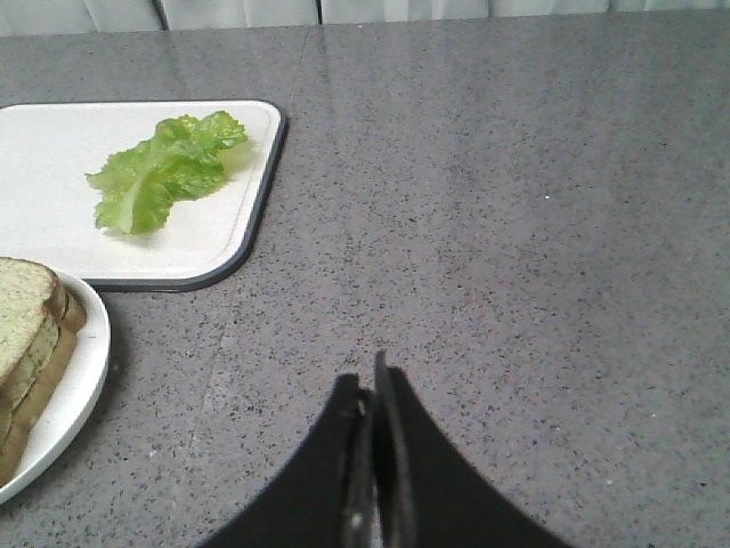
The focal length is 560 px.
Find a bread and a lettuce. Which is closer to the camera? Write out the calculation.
Bread: pixel (41, 316), depth ≈ 32.8 cm
Lettuce: pixel (173, 166), depth ≈ 45.3 cm
Compare the depths: 32.8 < 45.3
Answer: bread
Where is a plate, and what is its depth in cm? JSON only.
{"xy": [72, 402], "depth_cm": 32.5}
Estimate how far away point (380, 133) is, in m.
0.51
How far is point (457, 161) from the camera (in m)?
0.47
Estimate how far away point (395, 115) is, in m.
0.53
